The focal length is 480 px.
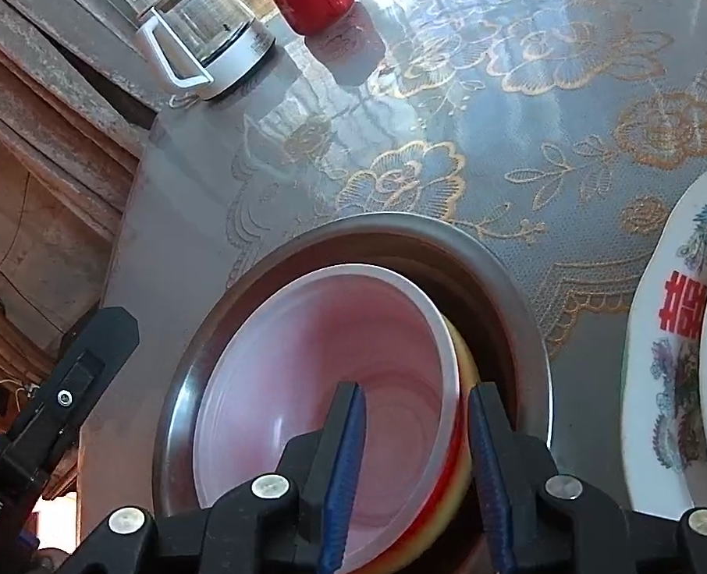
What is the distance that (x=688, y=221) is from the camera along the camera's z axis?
127 millimetres

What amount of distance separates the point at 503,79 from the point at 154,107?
893 millimetres

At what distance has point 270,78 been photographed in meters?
0.531

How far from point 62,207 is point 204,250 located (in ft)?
3.805

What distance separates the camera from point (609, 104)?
0.222 meters

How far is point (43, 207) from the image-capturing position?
3.996 ft

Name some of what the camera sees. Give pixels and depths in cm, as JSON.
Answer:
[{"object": "steel bowl", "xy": [505, 292], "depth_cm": 14.2}, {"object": "larger patterned plate", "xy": [669, 285], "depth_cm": 12.4}, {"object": "pink bowl", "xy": [302, 386], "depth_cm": 20.3}]

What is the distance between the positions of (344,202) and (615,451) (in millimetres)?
222

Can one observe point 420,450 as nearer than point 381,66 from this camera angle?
Yes

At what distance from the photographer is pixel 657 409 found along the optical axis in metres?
0.110

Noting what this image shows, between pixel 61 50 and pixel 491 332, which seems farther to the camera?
pixel 61 50

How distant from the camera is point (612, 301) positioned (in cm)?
17.2

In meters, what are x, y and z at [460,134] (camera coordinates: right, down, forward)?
(0.064, -0.093, 0.277)

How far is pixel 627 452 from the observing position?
10.6 cm

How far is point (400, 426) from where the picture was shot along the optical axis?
0.193 m

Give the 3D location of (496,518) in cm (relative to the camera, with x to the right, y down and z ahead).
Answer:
(2.4, 4.2, 7.6)

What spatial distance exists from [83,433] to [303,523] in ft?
1.263

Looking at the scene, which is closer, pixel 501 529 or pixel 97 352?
pixel 501 529
